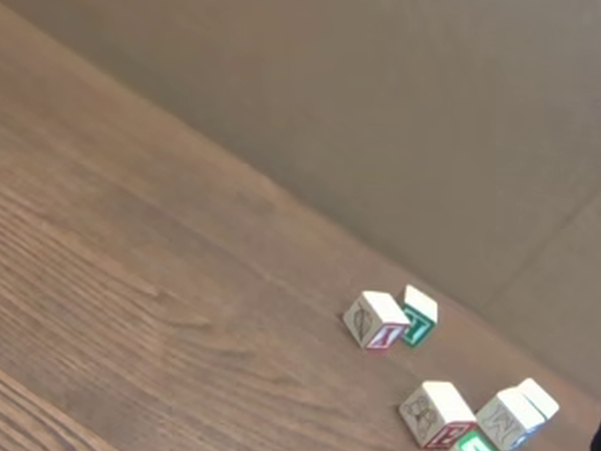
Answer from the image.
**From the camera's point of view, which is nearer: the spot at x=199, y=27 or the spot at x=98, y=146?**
The spot at x=98, y=146, I think.

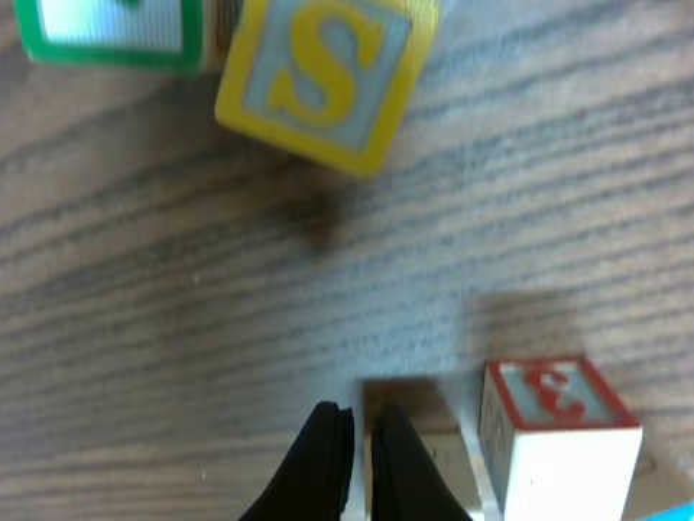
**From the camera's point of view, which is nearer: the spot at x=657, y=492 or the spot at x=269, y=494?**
The spot at x=269, y=494, I think.

